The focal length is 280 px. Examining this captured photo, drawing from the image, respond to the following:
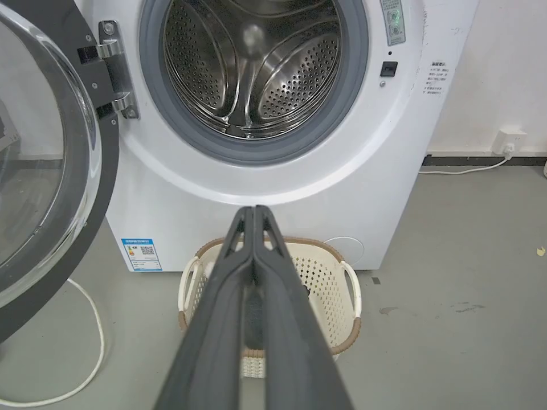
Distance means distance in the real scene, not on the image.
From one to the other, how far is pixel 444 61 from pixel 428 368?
542mm

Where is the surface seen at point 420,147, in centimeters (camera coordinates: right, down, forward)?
(25.0, -9.9, 48.1)

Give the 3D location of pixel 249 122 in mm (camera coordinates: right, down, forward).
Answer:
(-46, -153, 511)

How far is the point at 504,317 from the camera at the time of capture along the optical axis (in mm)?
628

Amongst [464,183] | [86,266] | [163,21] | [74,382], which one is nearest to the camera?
[163,21]

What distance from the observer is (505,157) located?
1101 mm

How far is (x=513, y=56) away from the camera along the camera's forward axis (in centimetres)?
89.7

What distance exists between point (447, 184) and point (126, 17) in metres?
1.101

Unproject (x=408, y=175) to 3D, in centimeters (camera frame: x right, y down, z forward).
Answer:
(24.6, -5.4, 51.6)

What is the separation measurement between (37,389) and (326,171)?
668 millimetres

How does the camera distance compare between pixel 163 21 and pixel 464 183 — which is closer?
pixel 163 21

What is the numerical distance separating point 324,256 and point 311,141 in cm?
24.0

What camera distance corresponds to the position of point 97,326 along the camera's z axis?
0.576 meters

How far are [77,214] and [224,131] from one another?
28.3 cm

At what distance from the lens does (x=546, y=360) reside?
0.551 m

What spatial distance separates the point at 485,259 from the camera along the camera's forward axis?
0.763 m

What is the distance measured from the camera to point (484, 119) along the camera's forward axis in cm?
103.3

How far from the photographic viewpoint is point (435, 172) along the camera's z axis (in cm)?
110.4

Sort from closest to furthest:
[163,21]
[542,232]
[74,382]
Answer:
[163,21] → [74,382] → [542,232]

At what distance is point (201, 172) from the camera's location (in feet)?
1.692

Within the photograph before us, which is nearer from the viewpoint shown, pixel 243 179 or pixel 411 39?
pixel 411 39

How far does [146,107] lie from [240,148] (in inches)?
6.69
